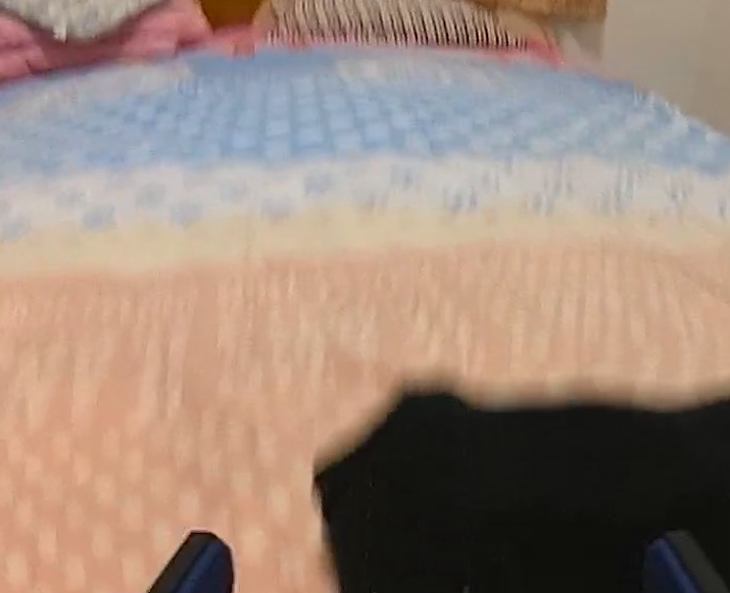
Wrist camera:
(1) Depth ordering question: the point at <501, 51> in front of the point at <228, 142> relative to the camera?
Solution: no
(2) Is the point at <488, 14> located more distant from the camera compared to the point at <86, 179>?
Solution: yes
(3) In terms of distance to the camera, which is greater: the point at <566, 2> or the point at <629, 331>?
Solution: the point at <566, 2>
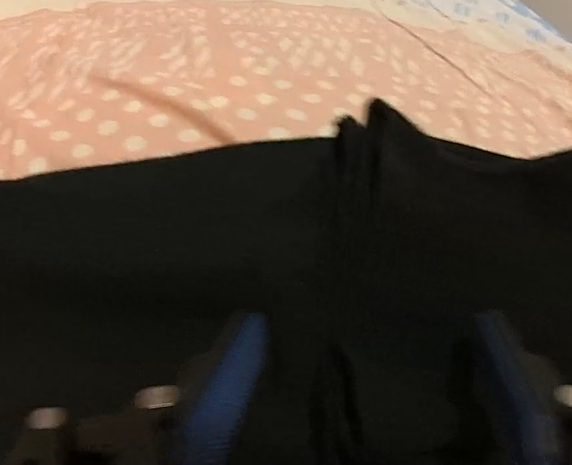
(4) Depth ordering question: the point at <426, 125> in front of the point at <328, 175> relative to the camera?
Solution: no
(5) Is the point at <245, 131> located more distant from the camera compared to the point at <201, 430>?
Solution: yes
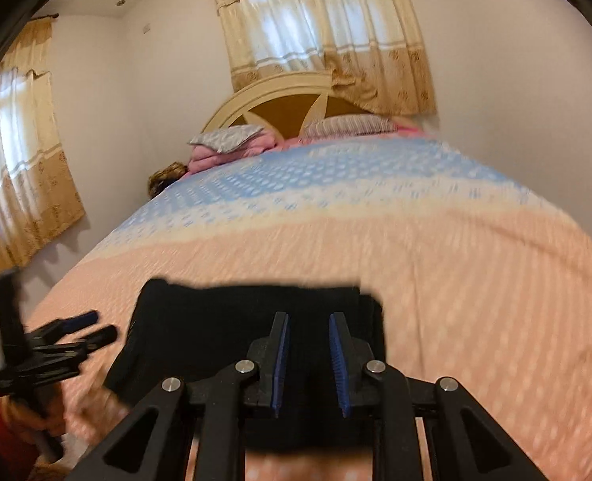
(6) Depth ordering question: the point at <142, 234> in front of the point at <505, 282> relative to the camera?
Solution: no
(7) Is the point at <395, 117> located more distant from the camera compared to the point at <183, 207>?
Solution: yes
